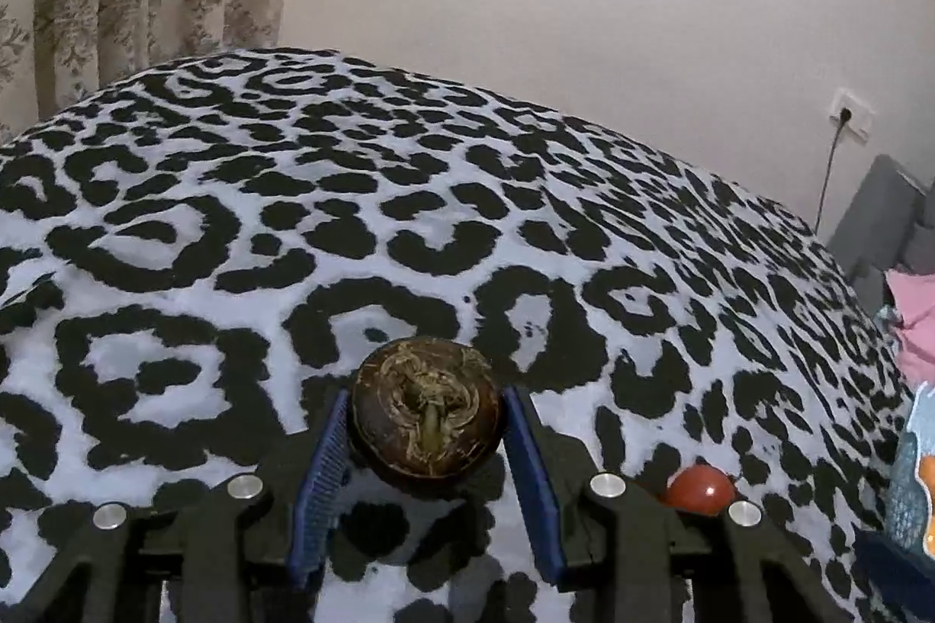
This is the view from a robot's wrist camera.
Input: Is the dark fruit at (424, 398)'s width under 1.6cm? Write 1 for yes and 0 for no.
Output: 0
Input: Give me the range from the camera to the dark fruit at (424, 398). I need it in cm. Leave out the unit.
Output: 11
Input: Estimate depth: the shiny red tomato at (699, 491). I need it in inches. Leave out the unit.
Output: 6
